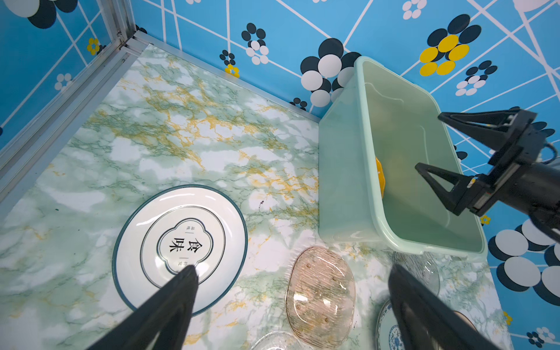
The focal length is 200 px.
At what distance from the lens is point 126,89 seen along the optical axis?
1.207 feet

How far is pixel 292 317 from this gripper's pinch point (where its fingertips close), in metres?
0.317

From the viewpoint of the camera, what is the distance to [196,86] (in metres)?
0.435

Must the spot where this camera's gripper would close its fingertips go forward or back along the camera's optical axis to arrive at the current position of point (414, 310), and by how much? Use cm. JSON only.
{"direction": "back", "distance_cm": 1.9}

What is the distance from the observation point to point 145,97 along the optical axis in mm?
378

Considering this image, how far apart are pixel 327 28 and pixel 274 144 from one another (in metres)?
0.252

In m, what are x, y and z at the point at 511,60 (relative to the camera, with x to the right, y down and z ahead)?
(0.453, -0.198, 0.403)

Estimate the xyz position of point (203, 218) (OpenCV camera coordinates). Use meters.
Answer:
(-0.154, 0.089, 0.338)

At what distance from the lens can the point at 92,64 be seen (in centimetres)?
39.9

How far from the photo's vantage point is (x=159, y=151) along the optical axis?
352 millimetres

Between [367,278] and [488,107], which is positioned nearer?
[367,278]

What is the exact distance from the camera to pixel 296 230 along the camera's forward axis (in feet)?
1.330

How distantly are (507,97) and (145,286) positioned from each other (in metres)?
0.816

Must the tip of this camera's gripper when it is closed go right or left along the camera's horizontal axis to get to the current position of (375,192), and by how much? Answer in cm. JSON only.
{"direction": "right", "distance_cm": 11.9}

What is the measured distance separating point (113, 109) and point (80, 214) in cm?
17.1

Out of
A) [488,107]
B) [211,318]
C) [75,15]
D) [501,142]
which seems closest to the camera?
[501,142]

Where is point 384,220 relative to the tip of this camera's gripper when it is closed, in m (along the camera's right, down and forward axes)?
(0.124, 0.021, 0.167)

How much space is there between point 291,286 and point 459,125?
363mm

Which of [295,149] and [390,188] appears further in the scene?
[390,188]

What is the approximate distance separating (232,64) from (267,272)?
452 millimetres

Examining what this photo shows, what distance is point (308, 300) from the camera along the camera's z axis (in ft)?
1.187

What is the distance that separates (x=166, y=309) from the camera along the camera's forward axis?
74 millimetres

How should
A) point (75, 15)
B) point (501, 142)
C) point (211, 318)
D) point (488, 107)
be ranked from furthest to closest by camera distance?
point (488, 107) > point (75, 15) > point (211, 318) > point (501, 142)

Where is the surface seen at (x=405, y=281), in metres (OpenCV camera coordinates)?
(0.047, 0.046, 0.081)

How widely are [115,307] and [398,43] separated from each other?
0.631 metres

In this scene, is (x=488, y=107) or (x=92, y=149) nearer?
(x=92, y=149)

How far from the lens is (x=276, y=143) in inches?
18.42
